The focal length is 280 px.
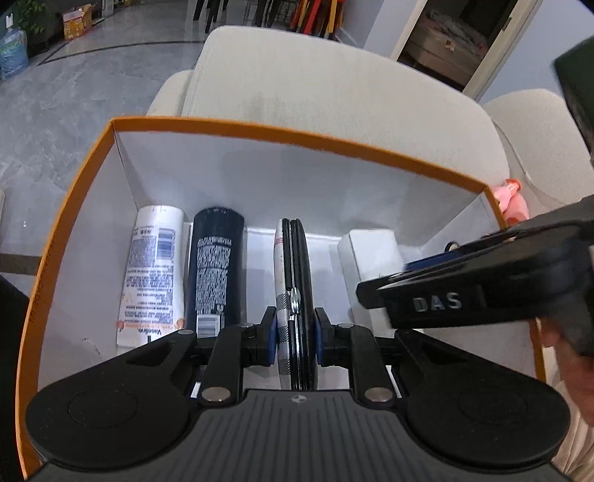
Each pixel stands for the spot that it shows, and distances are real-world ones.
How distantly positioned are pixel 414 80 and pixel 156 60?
1460 millimetres

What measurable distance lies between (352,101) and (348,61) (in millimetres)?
74

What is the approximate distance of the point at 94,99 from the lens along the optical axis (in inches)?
32.10

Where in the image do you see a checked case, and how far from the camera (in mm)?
(293, 296), 134 mm

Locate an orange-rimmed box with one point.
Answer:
[260,128]

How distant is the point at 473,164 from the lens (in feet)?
1.308

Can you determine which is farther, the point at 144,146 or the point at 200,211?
the point at 200,211

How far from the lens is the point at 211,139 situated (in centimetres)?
15.8

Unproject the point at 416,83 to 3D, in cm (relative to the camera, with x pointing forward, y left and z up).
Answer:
(35.6, -17.6, 27.3)

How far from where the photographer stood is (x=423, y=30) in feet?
6.242

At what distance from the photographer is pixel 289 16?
5.953 feet

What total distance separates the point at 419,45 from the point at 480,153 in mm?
2653

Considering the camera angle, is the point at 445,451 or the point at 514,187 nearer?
the point at 445,451

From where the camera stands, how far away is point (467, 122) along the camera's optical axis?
0.394 m

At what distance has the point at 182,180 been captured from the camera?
7.21 inches

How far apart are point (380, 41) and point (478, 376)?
1983mm

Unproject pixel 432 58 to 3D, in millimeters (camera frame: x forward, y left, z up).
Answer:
(2070, -1277, 1987)

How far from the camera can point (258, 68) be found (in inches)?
11.44

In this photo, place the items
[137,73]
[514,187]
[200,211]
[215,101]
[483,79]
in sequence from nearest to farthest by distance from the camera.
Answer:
[200,211] < [215,101] < [514,187] < [137,73] < [483,79]
